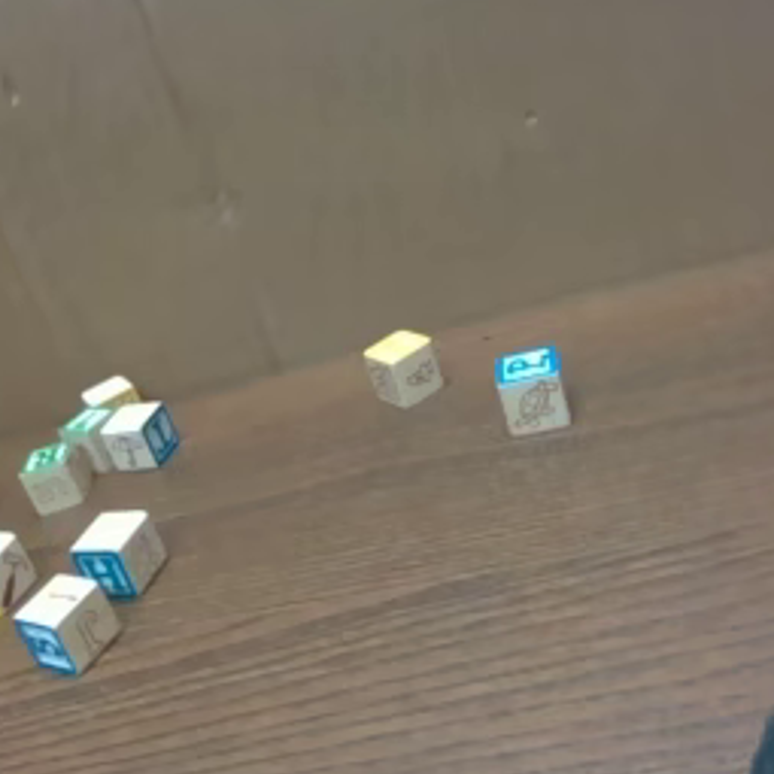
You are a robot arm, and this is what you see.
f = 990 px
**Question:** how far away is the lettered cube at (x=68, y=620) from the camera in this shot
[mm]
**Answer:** 431 mm

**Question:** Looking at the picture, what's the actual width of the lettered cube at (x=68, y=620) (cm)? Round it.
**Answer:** 4 cm

